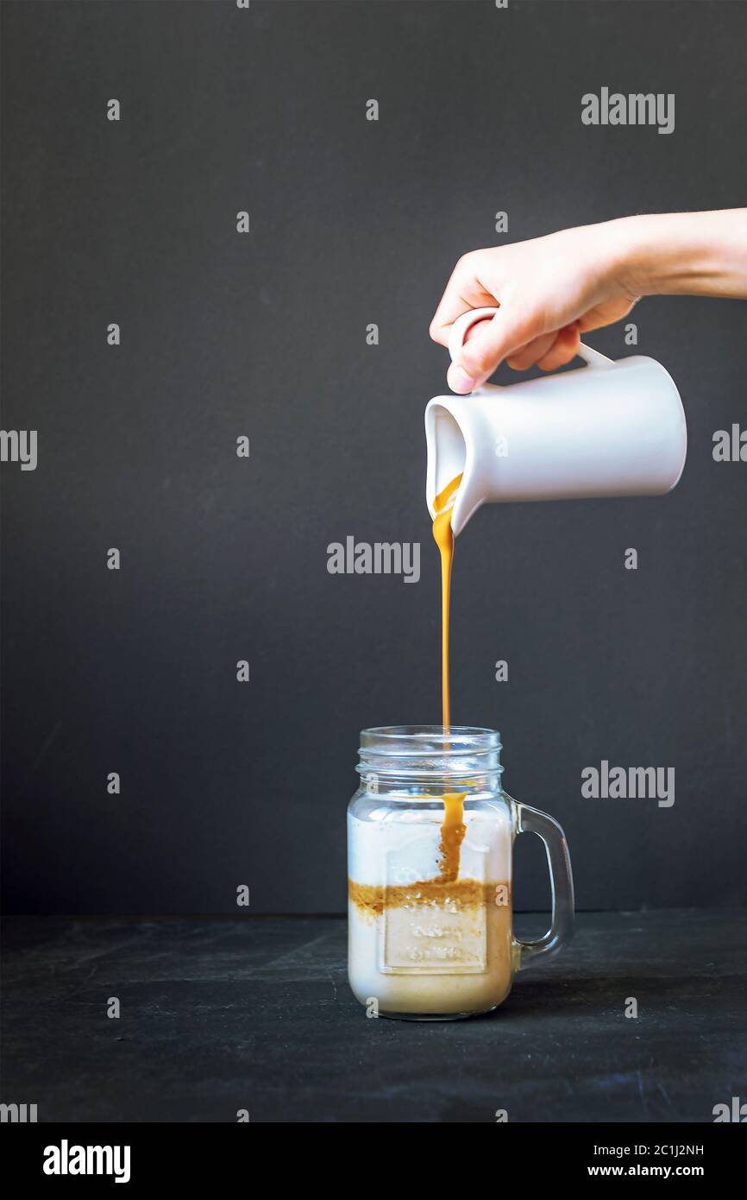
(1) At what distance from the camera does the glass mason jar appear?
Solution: 84.1 cm
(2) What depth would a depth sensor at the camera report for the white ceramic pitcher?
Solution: 85.8 cm
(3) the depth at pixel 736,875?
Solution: 109.4 cm
